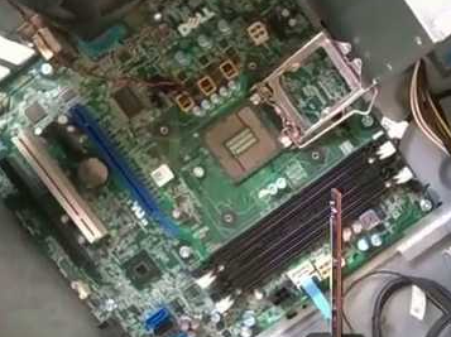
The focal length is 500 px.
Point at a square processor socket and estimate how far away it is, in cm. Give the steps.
Position in the image: (240, 141)
Endpoints: (224, 119), (260, 167)
Size in pixels = √((260 - 224)² + (167 - 119)²) = 60 px
Physical size ≈ 4.0 cm
Depth = focal length × physical size / size in pixels = 500 × 4.0 / 60 = 33.3 cm
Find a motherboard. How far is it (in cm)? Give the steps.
Position in the image: (169, 163)
Endpoints: (60, 271), (356, 62)
Size in pixels = √((356 - 60)² + (271 - 62)²) = 362 px
Physical size ≈ 24.8 cm
Depth = focal length × physical size / size in pixels = 500 × 24.8 / 362 = 34.3 cm
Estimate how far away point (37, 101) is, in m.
0.34
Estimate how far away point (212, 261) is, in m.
0.35
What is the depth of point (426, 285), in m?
0.36
